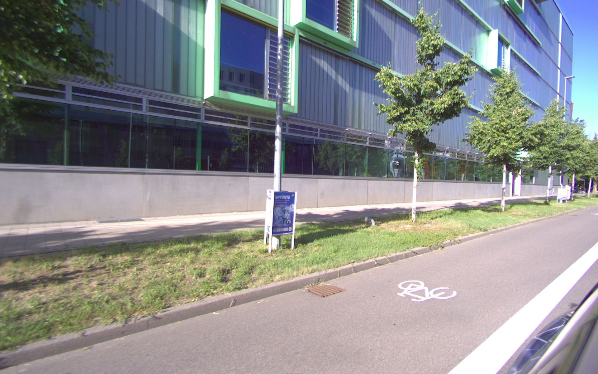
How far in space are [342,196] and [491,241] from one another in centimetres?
778

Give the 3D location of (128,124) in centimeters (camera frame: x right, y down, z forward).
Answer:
(-496, -168, 922)

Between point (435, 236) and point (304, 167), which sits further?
point (304, 167)

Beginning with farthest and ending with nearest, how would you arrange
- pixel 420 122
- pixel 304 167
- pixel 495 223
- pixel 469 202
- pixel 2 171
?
pixel 469 202, pixel 304 167, pixel 495 223, pixel 420 122, pixel 2 171

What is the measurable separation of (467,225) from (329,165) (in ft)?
230

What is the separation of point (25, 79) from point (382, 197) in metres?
15.7

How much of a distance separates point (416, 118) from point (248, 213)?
6.38m

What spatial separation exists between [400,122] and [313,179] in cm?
525

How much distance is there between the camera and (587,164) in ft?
94.4

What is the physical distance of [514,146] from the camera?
613 inches

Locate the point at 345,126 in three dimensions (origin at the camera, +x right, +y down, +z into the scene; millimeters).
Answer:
(2508, -2756, 15411)

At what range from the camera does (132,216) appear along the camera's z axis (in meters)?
9.36

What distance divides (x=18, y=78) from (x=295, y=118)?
941cm

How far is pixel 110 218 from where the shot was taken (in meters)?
8.97

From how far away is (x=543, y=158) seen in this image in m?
22.7

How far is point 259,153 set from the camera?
59.4ft

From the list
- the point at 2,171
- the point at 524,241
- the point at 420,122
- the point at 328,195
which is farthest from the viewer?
the point at 328,195

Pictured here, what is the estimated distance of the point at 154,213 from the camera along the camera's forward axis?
9.76 meters

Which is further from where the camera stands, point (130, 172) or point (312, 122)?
point (312, 122)

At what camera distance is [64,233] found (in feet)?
22.3

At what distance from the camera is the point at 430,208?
50.4ft

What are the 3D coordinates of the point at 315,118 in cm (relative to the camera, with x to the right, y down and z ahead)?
(95, -284, 1415)

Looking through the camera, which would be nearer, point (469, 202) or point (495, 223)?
point (495, 223)
